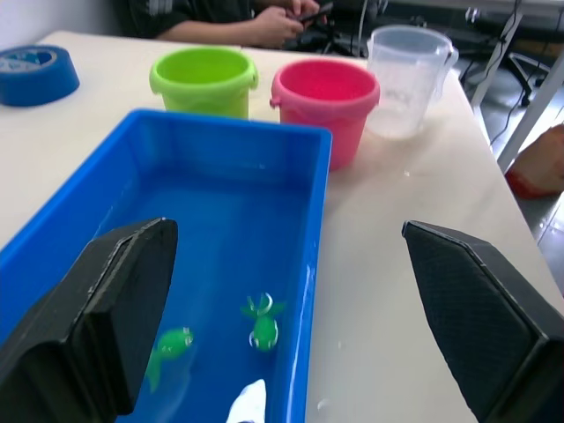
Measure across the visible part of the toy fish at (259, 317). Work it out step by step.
Physical span ≈ 3.9 cm
Edge pixels: (254, 347), (265, 292)
Span in pixels = √((265 - 254)² + (347 - 292)²) = 56 px
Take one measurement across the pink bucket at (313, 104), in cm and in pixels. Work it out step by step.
Physical span ≈ 9.7 cm
Edge pixels: (272, 87), (363, 126)
Span in pixels = √((363 - 272)² + (126 - 87)²) = 99 px
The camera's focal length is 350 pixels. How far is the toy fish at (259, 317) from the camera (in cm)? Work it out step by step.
Depth = focal length · physical span / span in pixels = 350 · 3.9 / 56 = 24.4 cm
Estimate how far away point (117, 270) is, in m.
0.064
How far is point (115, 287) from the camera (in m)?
0.061
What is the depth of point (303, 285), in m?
0.199
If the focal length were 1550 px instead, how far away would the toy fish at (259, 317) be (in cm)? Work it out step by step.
Depth = focal length · physical span / span in pixels = 1550 · 3.9 / 56 = 107.9 cm
